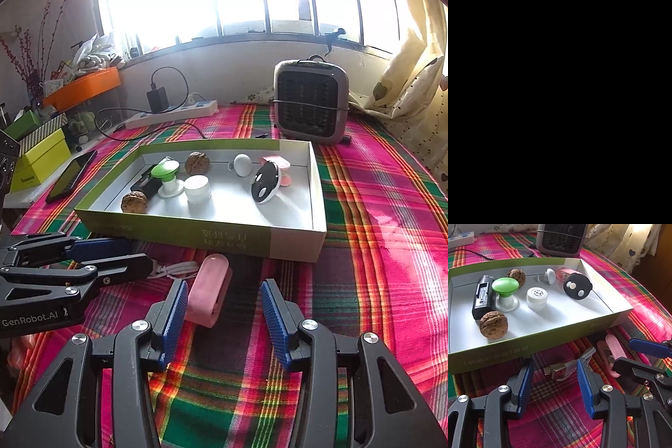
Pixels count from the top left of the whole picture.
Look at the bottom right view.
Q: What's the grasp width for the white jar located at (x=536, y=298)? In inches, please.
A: 1.0 inches
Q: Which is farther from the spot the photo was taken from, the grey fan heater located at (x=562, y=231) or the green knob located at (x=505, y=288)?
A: the grey fan heater
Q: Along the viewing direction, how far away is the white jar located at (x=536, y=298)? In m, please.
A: 0.166 meters
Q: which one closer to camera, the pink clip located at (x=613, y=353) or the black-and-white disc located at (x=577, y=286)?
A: the pink clip
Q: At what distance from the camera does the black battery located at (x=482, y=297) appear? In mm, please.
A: 145 millimeters
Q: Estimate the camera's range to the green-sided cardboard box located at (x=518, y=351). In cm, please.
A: 12.0 centimeters
